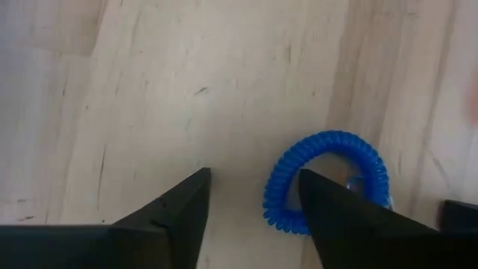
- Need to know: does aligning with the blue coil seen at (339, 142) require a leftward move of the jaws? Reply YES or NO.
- NO
